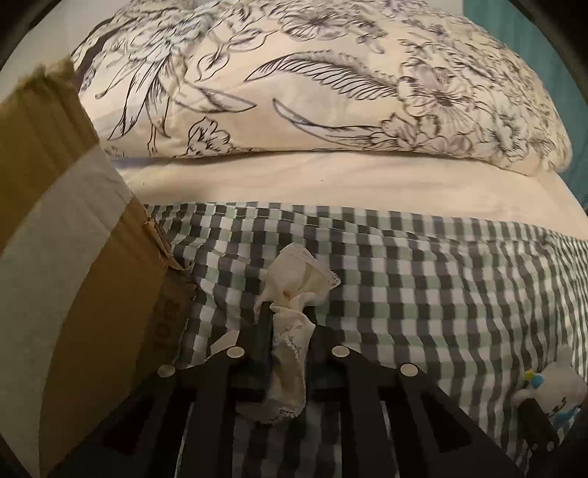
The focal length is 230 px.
Give me the depth of the spot at pixel (201, 241).
161 mm
Range to the spot at pixel (375, 335)?
112 mm
Determine whether the spot at pixel (213, 138) is located at a distance greater than 80 mm from the camera. (Y/N)
Y
